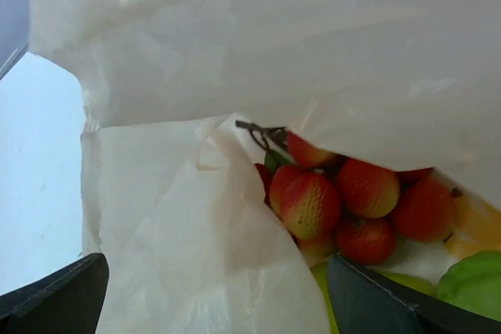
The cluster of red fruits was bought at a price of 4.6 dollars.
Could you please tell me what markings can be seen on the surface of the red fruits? The red fruits have a speckled, bumpy-looking surface with yellowish patches.
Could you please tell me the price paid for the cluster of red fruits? 4.6 dollars
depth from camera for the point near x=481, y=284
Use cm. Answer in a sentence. The z-distance from the camera to the point near x=481, y=284 is 16.8 centimeters.
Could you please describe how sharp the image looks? The image looks rather soft and slightly blurry.
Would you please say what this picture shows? A cluster of red and yellowish lychee-like fruits with a dark stem is partly covered by pale, crinkled sheet material, with green and orange items nearby and dark gripper fingers at the bottom edge.
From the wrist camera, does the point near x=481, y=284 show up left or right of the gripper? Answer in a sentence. Horizontally, the point near x=481, y=284 is offset from the gripper to the right.
